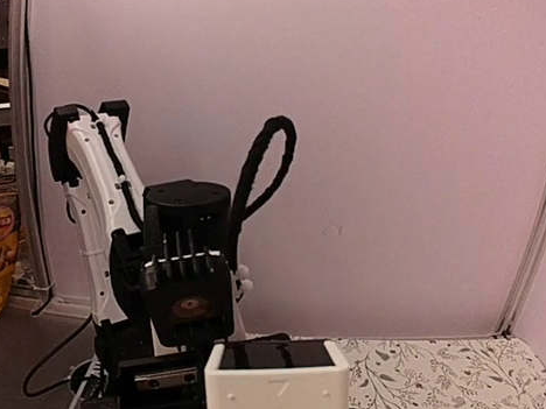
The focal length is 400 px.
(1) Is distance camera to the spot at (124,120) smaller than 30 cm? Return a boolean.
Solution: false
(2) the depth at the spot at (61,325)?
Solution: 66.8 cm
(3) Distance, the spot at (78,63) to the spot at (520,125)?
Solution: 80.6 cm
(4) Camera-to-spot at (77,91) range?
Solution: 61.5 cm
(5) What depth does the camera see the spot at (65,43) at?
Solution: 58.6 cm
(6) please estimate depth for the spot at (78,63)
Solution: 59.9 cm
